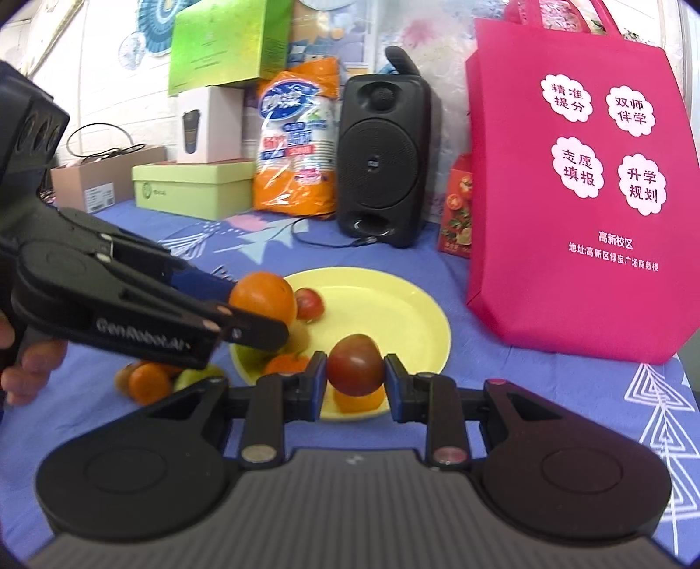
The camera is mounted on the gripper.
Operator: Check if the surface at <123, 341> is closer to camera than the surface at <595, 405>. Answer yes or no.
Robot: yes
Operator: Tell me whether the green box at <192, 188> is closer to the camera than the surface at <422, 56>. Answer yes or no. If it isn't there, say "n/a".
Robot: no
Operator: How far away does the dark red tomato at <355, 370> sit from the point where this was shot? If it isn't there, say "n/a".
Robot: 0.127m
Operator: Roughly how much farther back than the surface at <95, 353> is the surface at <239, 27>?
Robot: 0.181m
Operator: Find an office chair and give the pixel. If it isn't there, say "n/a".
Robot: n/a
